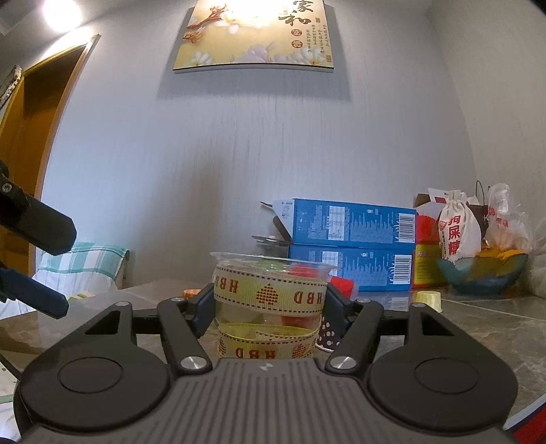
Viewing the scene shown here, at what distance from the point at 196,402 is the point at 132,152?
3.410ft

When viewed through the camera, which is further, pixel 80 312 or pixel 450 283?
pixel 450 283

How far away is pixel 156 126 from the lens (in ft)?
2.88

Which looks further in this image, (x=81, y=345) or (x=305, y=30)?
(x=305, y=30)

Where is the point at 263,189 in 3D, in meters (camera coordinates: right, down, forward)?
(-0.026, -0.135, 0.848)

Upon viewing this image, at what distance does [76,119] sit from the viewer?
903mm

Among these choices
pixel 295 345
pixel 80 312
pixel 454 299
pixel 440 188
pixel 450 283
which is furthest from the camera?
pixel 440 188

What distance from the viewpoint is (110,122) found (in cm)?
88.8

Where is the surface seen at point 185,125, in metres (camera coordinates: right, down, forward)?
(-0.329, -0.395, 0.876)

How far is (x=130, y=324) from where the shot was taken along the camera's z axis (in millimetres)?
70

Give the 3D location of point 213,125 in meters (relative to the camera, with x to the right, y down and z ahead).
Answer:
(-0.217, -0.383, 0.874)

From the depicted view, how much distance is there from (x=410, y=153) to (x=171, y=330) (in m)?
1.03

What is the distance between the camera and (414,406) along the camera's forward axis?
0.119ft

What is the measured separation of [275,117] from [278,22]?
22.10 inches

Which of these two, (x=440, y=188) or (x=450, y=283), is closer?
(x=450, y=283)

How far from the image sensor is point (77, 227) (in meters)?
0.84

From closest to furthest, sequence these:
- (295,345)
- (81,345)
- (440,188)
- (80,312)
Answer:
(81,345) < (295,345) < (80,312) < (440,188)

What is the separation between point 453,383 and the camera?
3.9 centimetres

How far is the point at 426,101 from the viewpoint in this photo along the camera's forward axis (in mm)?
888

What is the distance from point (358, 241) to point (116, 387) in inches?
22.44

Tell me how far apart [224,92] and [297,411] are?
1.04m

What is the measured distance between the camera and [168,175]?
2.802 feet

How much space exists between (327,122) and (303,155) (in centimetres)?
17.1
